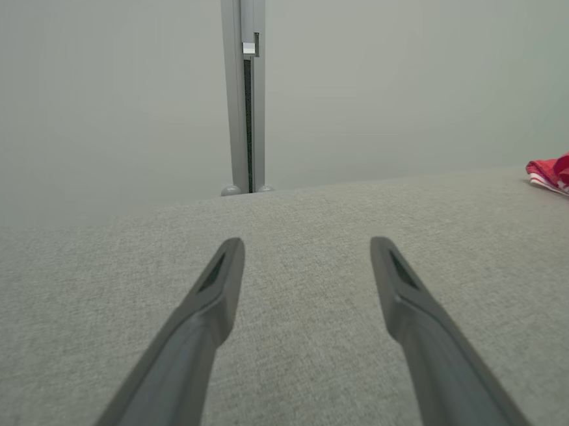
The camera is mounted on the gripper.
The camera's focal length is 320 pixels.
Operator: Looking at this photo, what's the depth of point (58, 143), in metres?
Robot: around 0.525 metres
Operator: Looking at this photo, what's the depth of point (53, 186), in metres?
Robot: around 0.552 metres
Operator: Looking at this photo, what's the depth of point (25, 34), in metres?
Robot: around 0.453 metres
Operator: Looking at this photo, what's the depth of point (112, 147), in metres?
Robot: around 0.552 metres
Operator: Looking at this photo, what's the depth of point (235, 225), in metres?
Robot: around 0.245 metres
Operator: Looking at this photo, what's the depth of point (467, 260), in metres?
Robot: around 0.195 metres
